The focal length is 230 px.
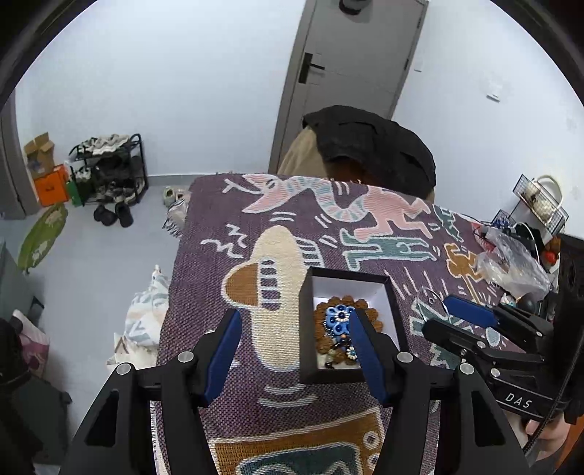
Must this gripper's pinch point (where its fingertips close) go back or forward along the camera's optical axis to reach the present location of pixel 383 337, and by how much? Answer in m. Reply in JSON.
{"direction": "back", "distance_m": 0.039}

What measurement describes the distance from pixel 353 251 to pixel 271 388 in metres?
0.251

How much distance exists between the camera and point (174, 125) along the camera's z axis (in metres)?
1.252

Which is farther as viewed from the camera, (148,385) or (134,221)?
(134,221)

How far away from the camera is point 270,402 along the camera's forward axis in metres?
0.191

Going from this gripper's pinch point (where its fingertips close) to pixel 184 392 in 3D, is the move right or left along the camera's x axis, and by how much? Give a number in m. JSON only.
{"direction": "left", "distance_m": 0.036}

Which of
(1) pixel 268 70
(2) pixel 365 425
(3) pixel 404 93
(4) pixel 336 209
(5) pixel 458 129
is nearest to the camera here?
(2) pixel 365 425

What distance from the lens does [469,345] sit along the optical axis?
109mm

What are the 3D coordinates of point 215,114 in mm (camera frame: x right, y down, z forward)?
(-548, -975, 1284)

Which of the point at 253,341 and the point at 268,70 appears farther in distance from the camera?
the point at 268,70

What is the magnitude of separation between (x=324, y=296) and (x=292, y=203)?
0.210 m

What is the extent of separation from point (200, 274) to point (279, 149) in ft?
5.102

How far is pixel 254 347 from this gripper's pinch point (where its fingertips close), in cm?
12.7

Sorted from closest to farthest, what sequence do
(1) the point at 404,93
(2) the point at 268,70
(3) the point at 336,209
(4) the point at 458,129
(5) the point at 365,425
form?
(5) the point at 365,425 < (3) the point at 336,209 < (4) the point at 458,129 < (2) the point at 268,70 < (1) the point at 404,93

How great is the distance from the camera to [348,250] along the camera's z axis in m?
0.367

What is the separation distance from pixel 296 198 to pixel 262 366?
1.038 feet

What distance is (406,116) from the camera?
51.27 inches

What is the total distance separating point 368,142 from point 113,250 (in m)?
1.495

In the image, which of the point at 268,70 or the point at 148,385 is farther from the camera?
the point at 268,70

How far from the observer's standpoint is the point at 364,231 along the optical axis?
0.414 meters

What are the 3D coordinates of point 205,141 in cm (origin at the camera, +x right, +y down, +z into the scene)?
(-65.3, -83.0, 142.5)

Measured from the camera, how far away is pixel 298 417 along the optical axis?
7.24 inches

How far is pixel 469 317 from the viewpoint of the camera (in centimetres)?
15.2

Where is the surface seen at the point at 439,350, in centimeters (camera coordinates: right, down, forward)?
(21.9, 14.4, 26.3)

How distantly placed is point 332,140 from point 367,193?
0.708 feet

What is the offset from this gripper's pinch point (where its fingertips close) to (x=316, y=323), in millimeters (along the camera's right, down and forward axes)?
(25, 42, 109)

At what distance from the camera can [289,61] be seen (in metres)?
1.081
